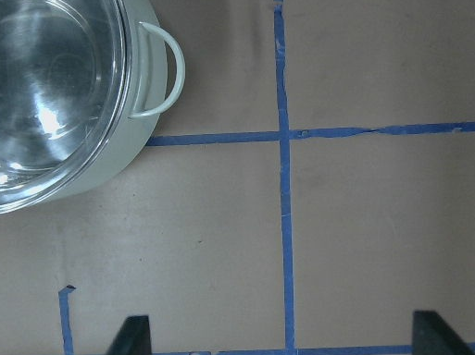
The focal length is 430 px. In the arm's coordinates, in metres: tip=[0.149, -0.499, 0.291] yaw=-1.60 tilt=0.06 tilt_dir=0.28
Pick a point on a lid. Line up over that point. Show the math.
Lid: pixel (37, 46)
Spot straight below the gripper: (264, 208)
Gap right in the image ≈ -0.208 m
Gap up in the image ≈ 0.162 m
Image right, in the arm's axes = (cos(yaw), sin(yaw)) = (cos(-1.60), sin(-1.60)) = (-0.029, -1.000)
Image up, in the arm's axes = (-sin(yaw), cos(yaw)) = (1.000, -0.029)
Move = gap right × image right + gap up × image up = -0.208 × (-0.029, -1.000) + 0.162 × (1.000, -0.029) = (0.168, 0.203) m
Target = tip + move = (0.149, -0.499) + (0.168, 0.203) = (0.317, -0.296) m
Length of the move = √(0.168² + 0.203²) = 0.264 m
Lined up before the move (within 0.02 m)? 0.264 ≥ 0.02, so no
